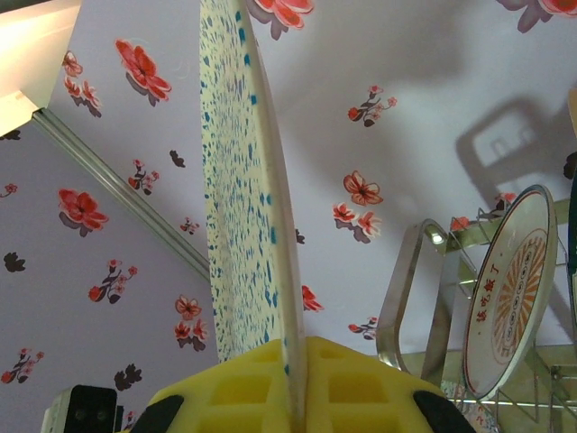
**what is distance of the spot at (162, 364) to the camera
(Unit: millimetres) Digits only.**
803

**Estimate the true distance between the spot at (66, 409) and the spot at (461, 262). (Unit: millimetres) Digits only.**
423

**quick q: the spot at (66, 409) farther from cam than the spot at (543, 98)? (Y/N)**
N

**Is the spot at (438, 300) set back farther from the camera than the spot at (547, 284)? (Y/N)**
Y

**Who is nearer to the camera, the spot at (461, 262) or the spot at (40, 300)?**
spot at (461, 262)

